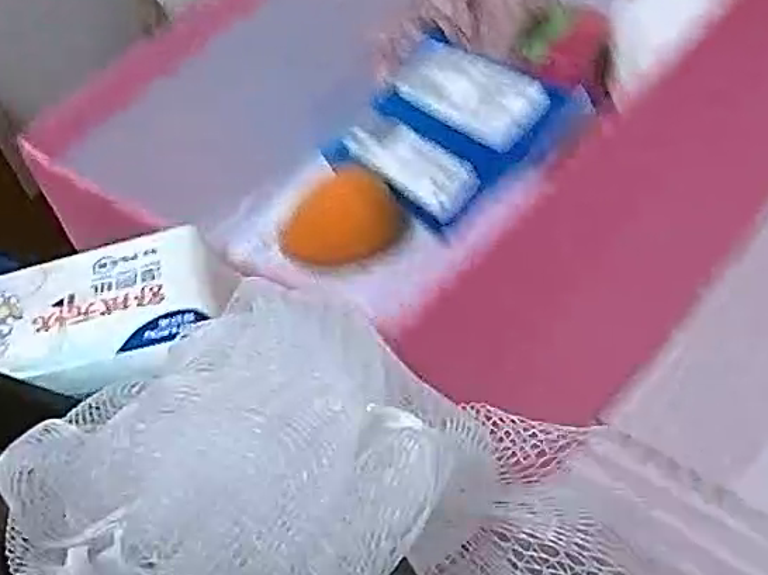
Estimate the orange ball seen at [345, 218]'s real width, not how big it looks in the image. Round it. Approximately 5 cm.
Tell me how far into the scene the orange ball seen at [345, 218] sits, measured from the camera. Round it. Approximately 43 cm.
